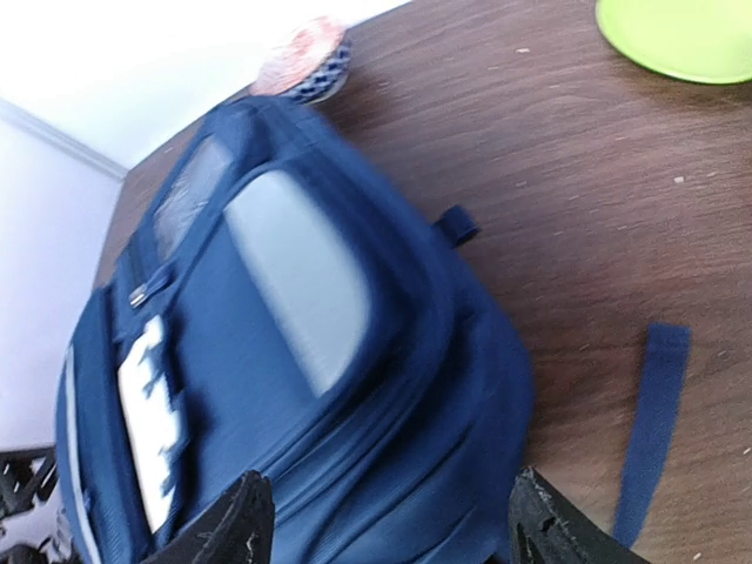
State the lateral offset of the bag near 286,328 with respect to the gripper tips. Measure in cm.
left: 3.5 centimetres
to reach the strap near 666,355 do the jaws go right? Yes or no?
yes
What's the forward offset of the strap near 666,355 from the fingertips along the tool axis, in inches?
about 3.2 inches
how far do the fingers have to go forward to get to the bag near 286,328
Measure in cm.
about 5.5 centimetres
